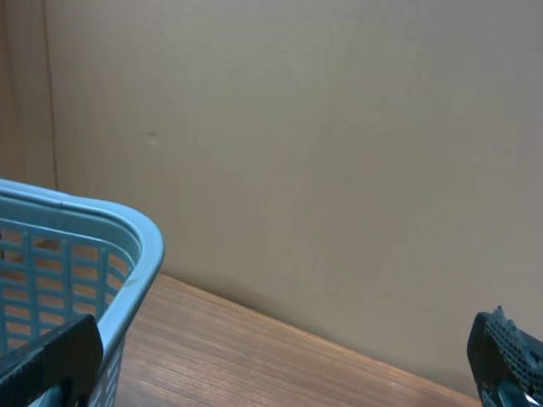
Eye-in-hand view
The lateral correction needed for the blue-grey basket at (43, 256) is to the left.
Ignoring sideways offset, the blue-grey basket is ahead of the fingertips along the tool axis by 21.2 cm.
